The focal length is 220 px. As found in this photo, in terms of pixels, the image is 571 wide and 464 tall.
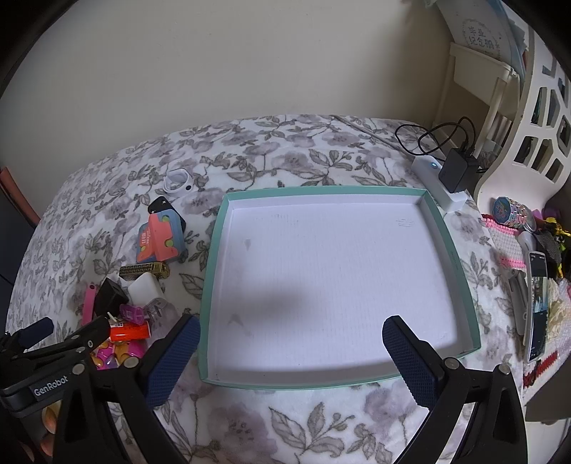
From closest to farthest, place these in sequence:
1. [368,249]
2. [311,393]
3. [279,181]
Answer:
[311,393], [368,249], [279,181]

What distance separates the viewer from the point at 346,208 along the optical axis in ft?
0.96

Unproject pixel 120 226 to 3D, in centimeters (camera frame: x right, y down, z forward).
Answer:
(-31.2, -4.7, 31.6)

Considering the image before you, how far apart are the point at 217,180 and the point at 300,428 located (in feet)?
1.21

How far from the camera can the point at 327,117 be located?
449mm

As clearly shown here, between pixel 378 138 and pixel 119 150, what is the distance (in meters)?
0.76

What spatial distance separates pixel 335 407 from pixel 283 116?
56.1 cm

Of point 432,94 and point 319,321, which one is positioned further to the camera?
point 432,94

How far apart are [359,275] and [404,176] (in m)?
0.22

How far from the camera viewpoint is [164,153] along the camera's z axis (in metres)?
0.43

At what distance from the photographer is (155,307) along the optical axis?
0.735ft

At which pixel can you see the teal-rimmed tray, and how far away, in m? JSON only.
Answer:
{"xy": [460, 271], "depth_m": 0.207}

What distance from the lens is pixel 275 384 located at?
18.8cm

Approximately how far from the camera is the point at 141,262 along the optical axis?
251 millimetres

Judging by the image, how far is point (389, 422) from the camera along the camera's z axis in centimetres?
15.4

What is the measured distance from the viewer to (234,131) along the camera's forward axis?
0.44 meters

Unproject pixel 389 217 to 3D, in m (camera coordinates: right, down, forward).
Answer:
(0.140, -0.047, 0.282)

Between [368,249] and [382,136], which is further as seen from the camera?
[382,136]
